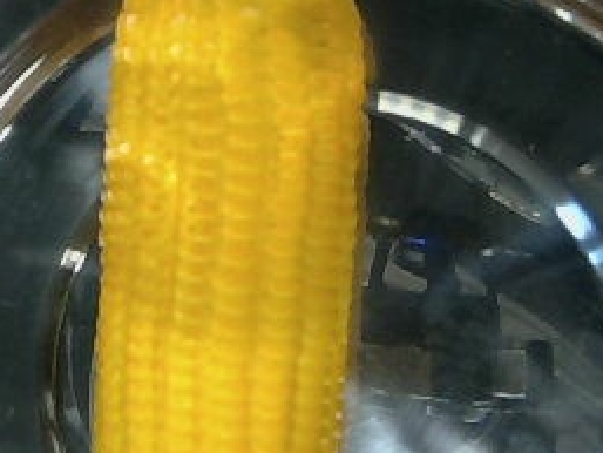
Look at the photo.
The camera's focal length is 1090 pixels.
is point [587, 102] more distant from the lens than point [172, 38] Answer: yes
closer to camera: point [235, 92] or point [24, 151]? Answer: point [235, 92]
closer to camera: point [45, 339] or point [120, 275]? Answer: point [120, 275]
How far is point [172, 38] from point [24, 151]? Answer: 2.5 inches
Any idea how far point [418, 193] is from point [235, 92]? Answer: 2.7 inches
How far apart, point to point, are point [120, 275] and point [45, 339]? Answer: 2.4 inches
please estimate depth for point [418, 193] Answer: 9.8 inches
